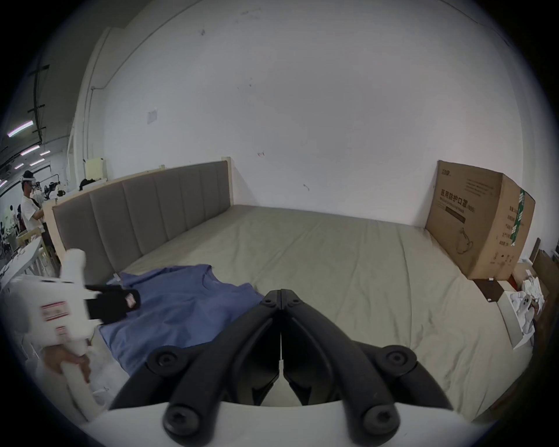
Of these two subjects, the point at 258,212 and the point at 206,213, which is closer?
the point at 206,213

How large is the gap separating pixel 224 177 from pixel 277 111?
594 mm

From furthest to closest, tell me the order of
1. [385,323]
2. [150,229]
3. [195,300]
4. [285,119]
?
[285,119] → [150,229] → [195,300] → [385,323]

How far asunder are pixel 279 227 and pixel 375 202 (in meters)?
0.658

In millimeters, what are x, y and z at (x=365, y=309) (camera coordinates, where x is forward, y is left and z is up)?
(381, -239, -238)

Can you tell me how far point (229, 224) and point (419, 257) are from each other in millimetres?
1006

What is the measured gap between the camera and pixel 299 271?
1.789 ft

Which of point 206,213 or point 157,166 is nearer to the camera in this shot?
point 206,213

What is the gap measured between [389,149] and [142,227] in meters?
1.395

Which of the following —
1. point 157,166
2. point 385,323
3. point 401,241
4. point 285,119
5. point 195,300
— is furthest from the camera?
point 157,166

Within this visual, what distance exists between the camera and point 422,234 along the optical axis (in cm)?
79.8

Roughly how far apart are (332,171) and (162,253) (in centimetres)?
105.6

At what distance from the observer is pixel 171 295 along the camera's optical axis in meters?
0.397

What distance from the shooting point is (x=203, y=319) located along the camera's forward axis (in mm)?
339

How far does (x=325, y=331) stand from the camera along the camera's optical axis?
6.2cm

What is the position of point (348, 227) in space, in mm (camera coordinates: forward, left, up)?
(883, -392, -22)

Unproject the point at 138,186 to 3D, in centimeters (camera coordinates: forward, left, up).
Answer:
(51.7, 59.4, 15.9)

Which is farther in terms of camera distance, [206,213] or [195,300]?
[206,213]

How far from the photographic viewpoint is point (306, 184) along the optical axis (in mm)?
1083

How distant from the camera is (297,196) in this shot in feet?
3.719

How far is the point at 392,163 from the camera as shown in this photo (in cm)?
84.1

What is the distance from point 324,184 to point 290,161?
275 mm

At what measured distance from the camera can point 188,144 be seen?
1241 mm
